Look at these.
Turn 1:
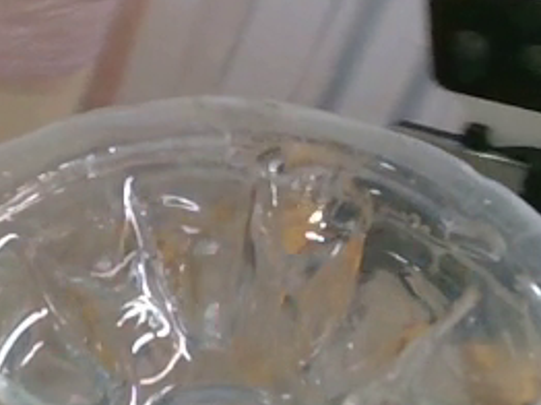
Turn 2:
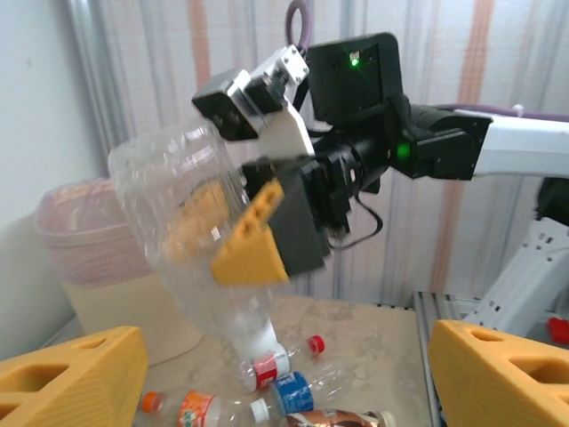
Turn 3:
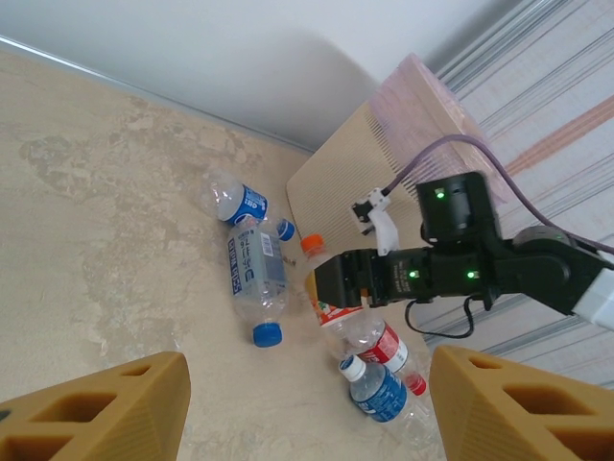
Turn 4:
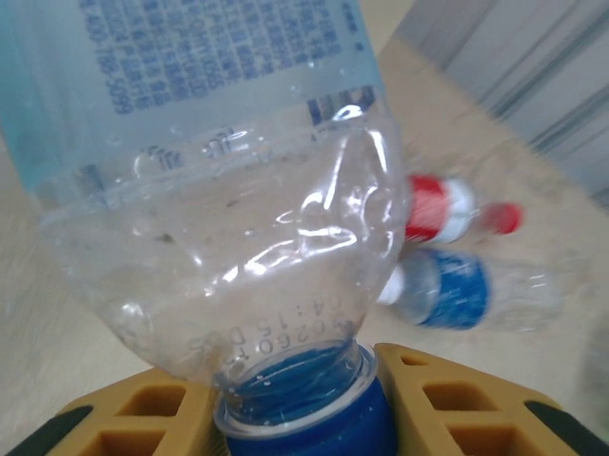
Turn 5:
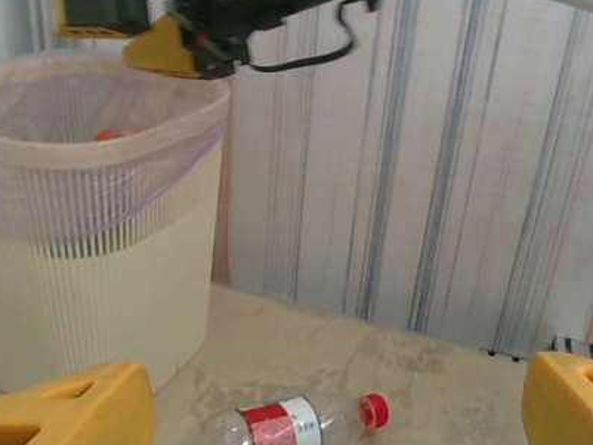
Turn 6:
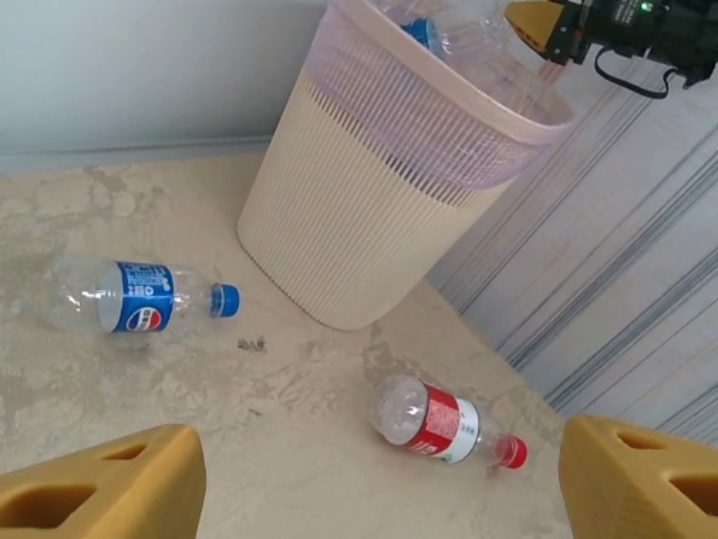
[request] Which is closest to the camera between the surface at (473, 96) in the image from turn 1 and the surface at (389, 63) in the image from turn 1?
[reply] the surface at (473, 96) in the image from turn 1
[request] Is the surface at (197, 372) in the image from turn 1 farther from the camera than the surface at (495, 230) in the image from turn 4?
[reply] no
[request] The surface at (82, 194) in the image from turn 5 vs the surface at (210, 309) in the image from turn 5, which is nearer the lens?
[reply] the surface at (82, 194) in the image from turn 5
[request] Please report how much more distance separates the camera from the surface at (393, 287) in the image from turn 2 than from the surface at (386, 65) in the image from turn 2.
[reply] 21.9 inches
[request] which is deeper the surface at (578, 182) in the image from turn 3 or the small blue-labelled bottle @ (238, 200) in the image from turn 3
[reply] the surface at (578, 182) in the image from turn 3
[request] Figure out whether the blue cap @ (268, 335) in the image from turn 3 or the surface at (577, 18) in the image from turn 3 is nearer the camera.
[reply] the blue cap @ (268, 335) in the image from turn 3
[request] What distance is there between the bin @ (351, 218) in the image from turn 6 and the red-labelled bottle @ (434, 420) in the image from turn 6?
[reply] 7.7 inches
